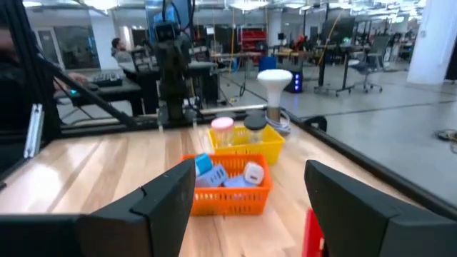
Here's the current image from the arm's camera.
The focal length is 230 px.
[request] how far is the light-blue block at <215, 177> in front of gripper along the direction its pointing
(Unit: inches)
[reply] 9.4 inches from the fingertips.
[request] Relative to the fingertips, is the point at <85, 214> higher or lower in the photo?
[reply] The point at <85, 214> is lower in the photo.
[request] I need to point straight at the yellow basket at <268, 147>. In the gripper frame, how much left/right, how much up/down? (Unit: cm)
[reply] To line the gripper up with the yellow basket at <268, 147> in its own frame, it should move 7.2 centimetres to the right and 14.7 centimetres down.
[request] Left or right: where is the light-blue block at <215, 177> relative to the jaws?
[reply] That's left.
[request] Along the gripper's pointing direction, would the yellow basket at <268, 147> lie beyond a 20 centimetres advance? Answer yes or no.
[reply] Yes.
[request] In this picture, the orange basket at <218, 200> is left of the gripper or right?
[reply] Pretty sure it's left.
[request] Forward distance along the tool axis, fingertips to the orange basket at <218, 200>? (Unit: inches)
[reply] Looks like 7.6 inches.
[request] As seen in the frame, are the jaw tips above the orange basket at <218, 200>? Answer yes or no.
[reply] Yes.
